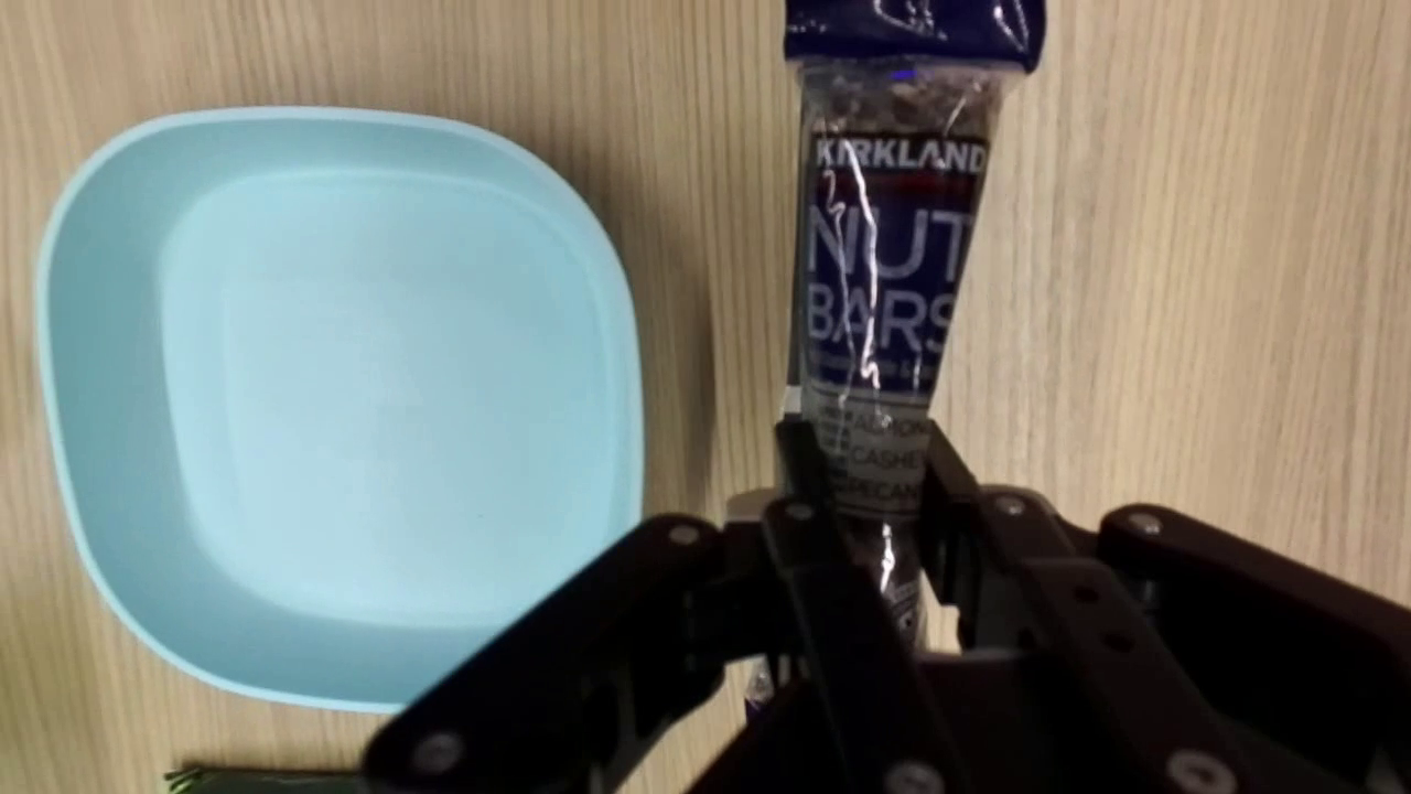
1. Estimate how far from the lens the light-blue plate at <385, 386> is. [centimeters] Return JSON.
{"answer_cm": 27}
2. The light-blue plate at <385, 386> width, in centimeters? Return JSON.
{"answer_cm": 18}
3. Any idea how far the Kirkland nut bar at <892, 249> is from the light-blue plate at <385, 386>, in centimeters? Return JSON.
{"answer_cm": 20}
